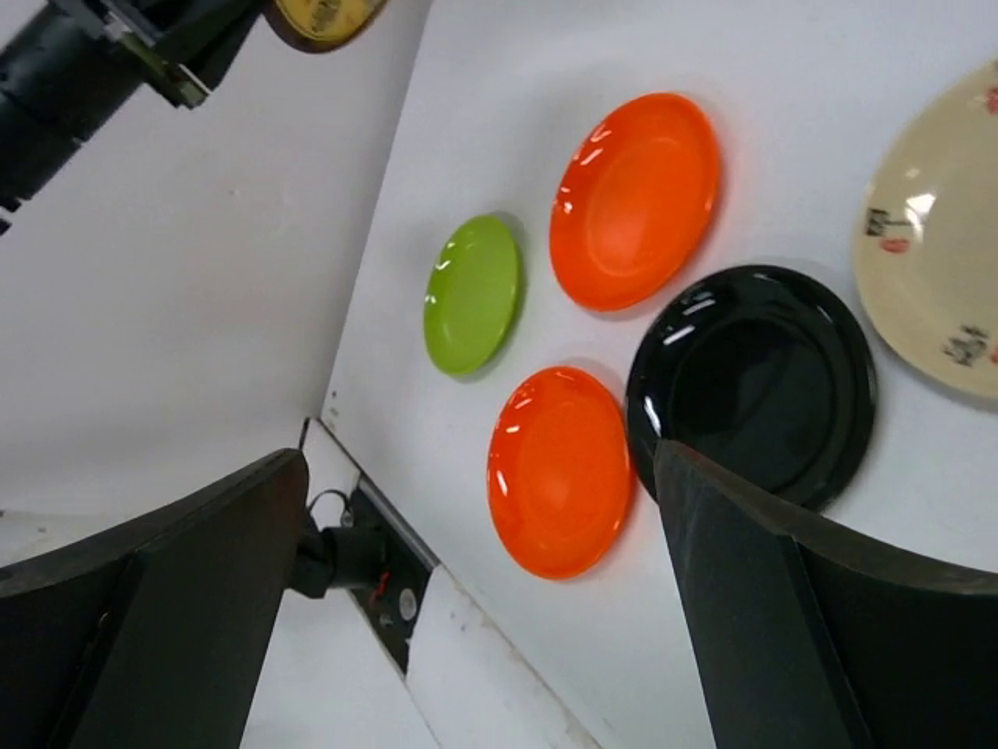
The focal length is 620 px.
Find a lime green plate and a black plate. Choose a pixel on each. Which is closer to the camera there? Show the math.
Lime green plate: pixel (473, 289), depth ≈ 57.8 cm
Black plate: pixel (753, 373), depth ≈ 33.4 cm
Depths: 33.4 < 57.8
Closer: black plate
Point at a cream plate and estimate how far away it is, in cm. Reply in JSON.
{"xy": [927, 233], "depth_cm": 27.9}
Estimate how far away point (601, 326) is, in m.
0.45
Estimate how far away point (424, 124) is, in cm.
73.6
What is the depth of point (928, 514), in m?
0.27
